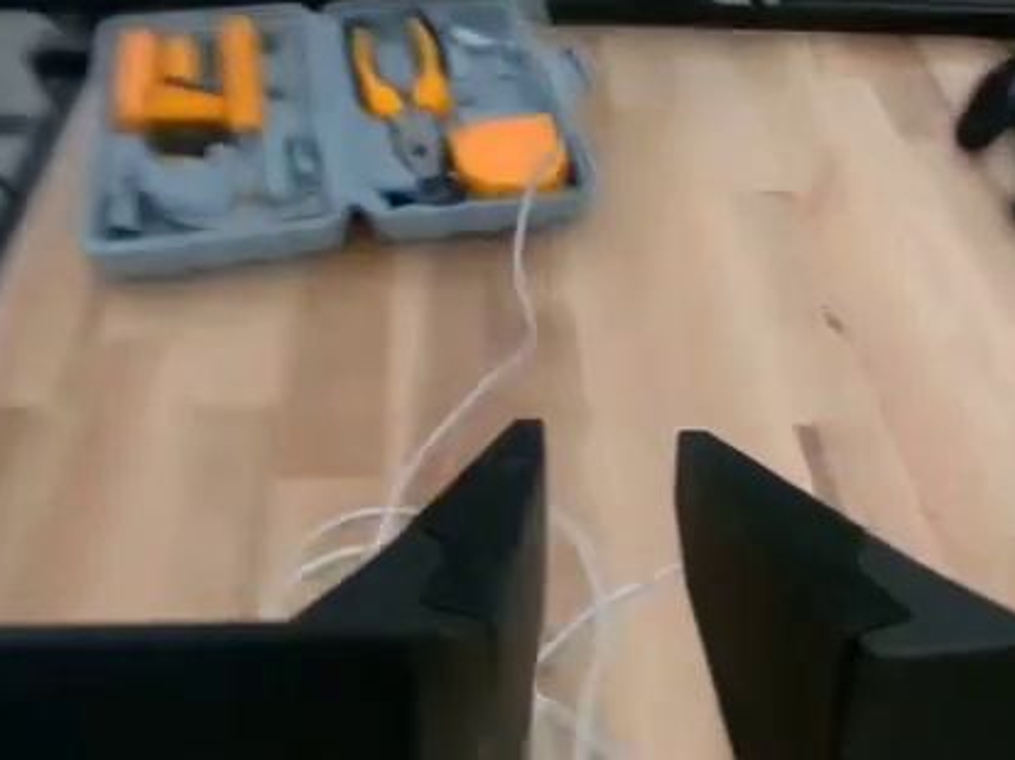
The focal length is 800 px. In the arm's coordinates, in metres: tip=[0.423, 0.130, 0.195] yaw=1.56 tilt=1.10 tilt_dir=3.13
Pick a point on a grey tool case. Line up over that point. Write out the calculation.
Grey tool case: at (219, 148)
Going straight down, the gripper lands: below the image
Gap right in the image: about -0.174 m
Gap up in the image: about 0.279 m
Image right, in the arm's axes = (cos(yaw), sin(yaw)) = (cos(1.56), sin(1.56)) = (0.011, 1.000)
Image up, in the arm's axes = (-sin(yaw), cos(yaw)) = (-1.000, 0.011)
Move = gap right * image right + gap up * image up = -0.174 * (0.011, 1.000) + 0.279 * (-1.000, 0.011) = (-0.281, -0.171) m
New position = tip + move = (0.423, 0.130) + (-0.281, -0.171) = (0.142, -0.041) m
Distance to move = sqrt((-0.281)^2 + (-0.171)^2) = 0.329 m
Lined up before the move (within 0.02 m)? 0.329 >= 0.02, so no
